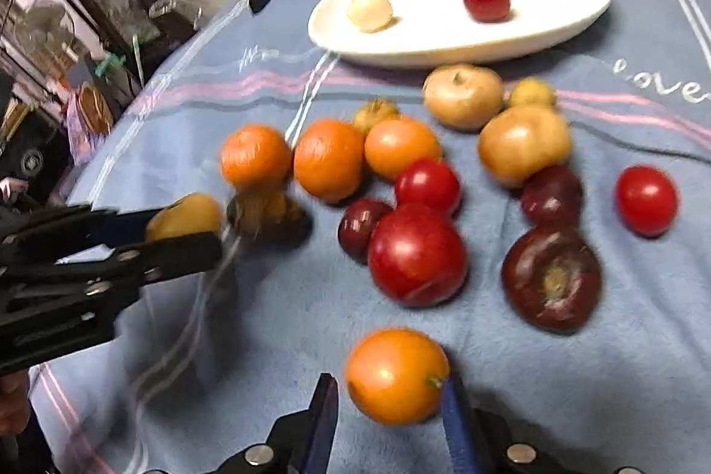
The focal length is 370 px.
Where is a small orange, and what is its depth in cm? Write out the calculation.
Location: (397, 376)
Edges: (379, 423), (411, 329)
Span in the image = √((411 - 379)² + (423 - 329)²) = 99 px
Actual span ≈ 3.5 cm
Distance from the camera = focal length × actual span / span in the image = 370 × 3.5 / 99 = 13.1 cm
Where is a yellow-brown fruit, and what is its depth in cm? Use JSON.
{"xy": [185, 218], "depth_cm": 15.1}
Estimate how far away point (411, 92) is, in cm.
22.1
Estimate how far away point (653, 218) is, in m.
0.129
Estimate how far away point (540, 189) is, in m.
0.146
